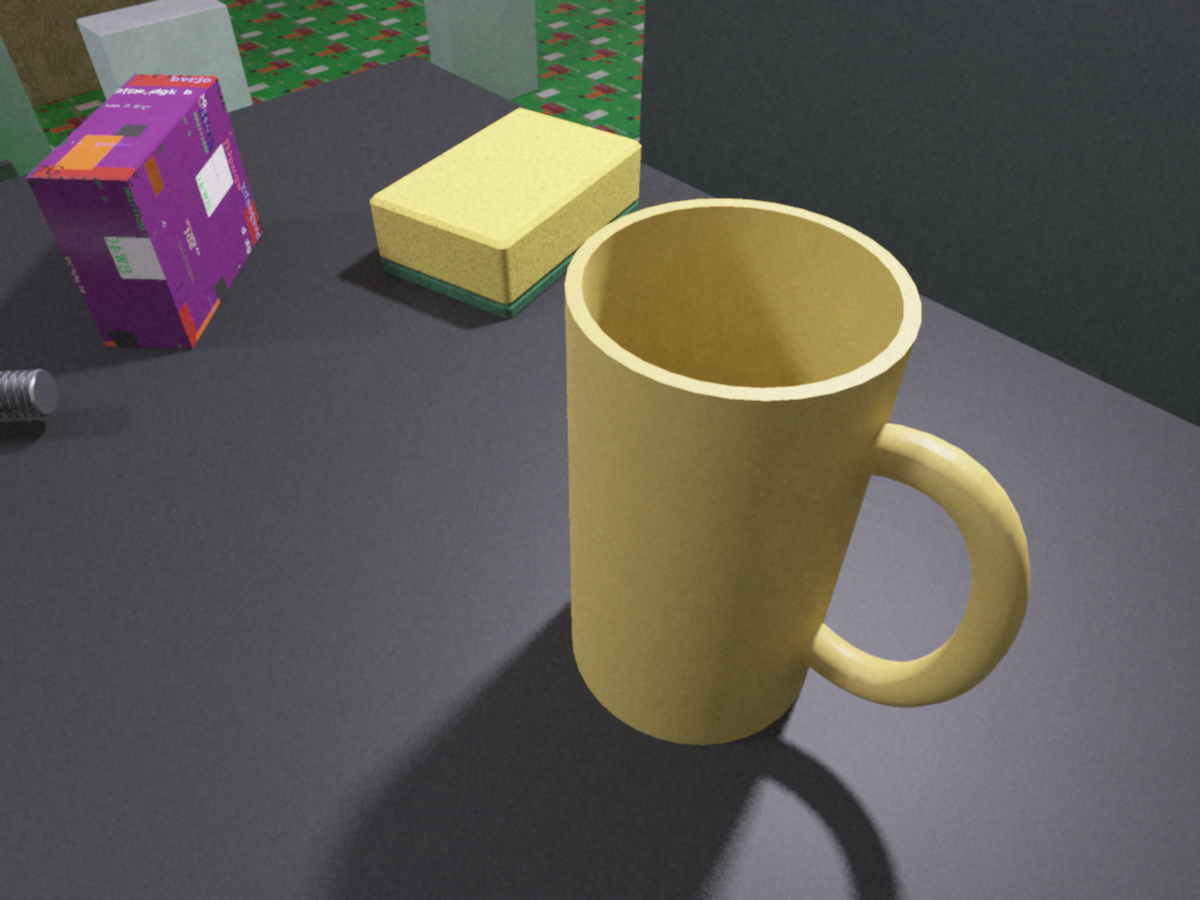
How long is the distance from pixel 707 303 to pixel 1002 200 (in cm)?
42.9

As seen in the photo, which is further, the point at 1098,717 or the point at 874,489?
the point at 874,489

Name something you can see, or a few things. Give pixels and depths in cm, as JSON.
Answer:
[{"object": "mug", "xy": [751, 473], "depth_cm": 15.3}, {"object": "sponge", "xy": [506, 209], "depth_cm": 34.4}]

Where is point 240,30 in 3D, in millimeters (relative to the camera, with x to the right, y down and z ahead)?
(-1210, -1412, 2967)

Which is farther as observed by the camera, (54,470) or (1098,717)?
(54,470)

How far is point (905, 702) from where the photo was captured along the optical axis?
0.631 ft

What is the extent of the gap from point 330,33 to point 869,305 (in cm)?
324.0

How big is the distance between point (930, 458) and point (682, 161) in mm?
622

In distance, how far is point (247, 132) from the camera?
467 millimetres

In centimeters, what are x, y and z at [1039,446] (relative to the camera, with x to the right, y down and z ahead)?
(15.0, -0.1, 30.0)

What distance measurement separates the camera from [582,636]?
0.727 ft

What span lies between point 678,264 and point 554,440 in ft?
0.38

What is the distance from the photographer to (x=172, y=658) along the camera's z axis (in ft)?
0.78

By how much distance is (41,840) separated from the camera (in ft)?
0.67

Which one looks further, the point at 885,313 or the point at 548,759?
the point at 548,759

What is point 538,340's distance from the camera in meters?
0.34

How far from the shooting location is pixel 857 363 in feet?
0.62

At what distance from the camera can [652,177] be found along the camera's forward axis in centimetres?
43.6
